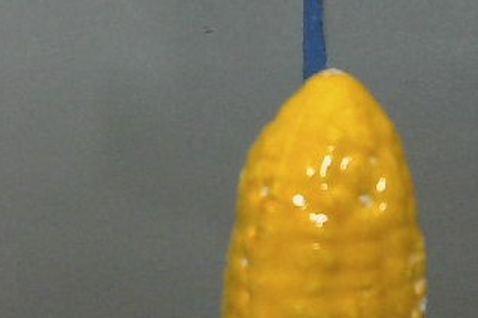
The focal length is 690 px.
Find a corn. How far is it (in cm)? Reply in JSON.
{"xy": [324, 278], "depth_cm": 12.3}
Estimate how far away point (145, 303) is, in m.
0.292
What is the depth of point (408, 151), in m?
0.275
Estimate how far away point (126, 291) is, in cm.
29.4
